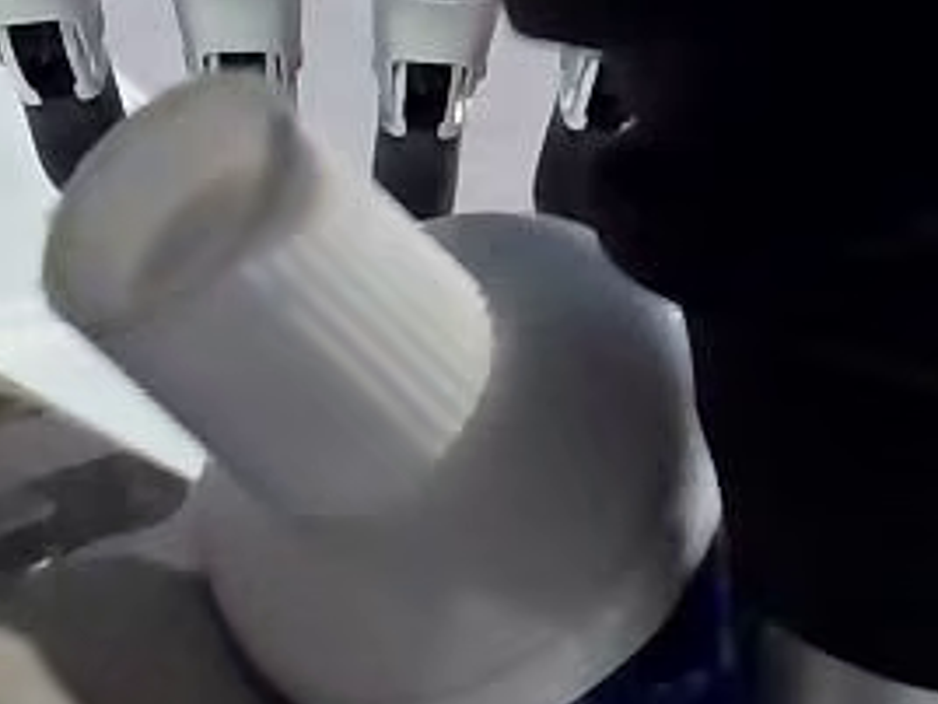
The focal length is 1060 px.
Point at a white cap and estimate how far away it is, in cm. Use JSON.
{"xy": [218, 257], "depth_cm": 7.7}
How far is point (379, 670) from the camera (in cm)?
9.0
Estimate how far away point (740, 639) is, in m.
0.076
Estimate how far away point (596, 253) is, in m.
0.092
